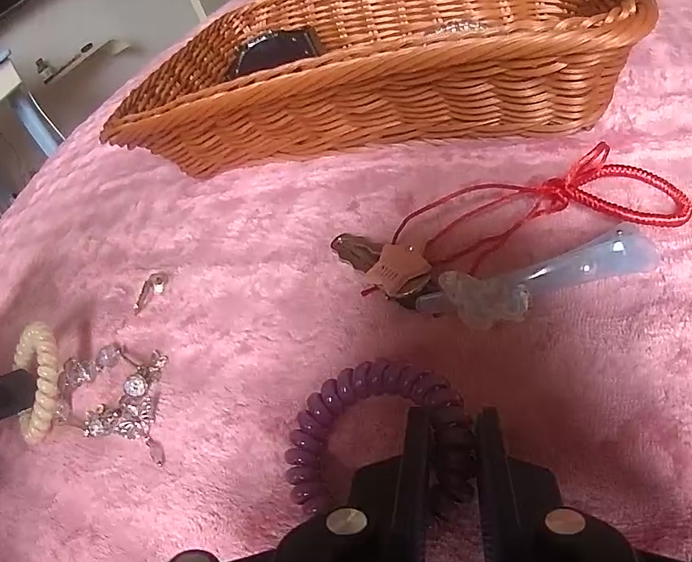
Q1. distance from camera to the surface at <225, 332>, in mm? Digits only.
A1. 187

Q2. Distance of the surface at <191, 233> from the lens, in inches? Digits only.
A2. 9.9

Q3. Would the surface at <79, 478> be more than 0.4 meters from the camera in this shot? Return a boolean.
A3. false

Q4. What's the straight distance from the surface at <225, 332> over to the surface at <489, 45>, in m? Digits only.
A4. 0.141

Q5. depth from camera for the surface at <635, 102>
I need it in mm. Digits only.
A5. 196

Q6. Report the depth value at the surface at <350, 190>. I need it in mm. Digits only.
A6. 220

